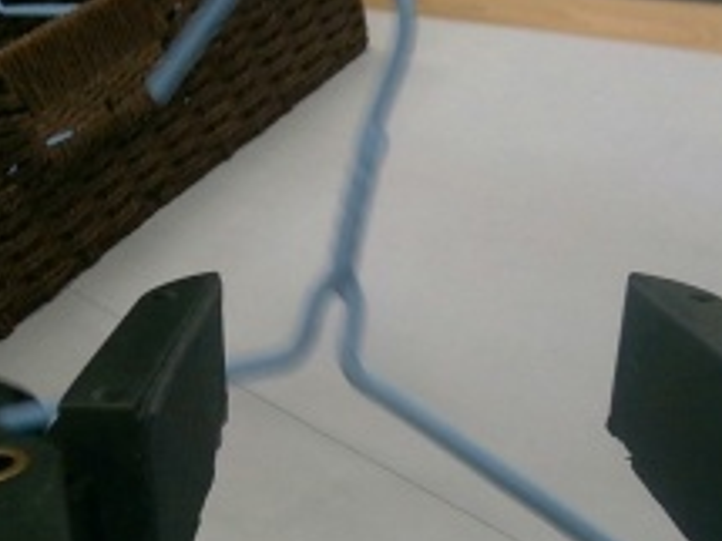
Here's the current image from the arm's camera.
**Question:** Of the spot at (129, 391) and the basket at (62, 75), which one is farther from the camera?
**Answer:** The basket at (62, 75)

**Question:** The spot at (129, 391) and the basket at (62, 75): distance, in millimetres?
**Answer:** ~289 millimetres

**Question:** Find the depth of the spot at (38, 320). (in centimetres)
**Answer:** ~34.3 centimetres

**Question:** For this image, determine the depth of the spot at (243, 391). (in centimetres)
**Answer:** ~28.6 centimetres

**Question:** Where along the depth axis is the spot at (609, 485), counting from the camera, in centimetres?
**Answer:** ~22.8 centimetres

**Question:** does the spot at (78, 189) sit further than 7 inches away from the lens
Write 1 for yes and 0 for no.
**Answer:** 1

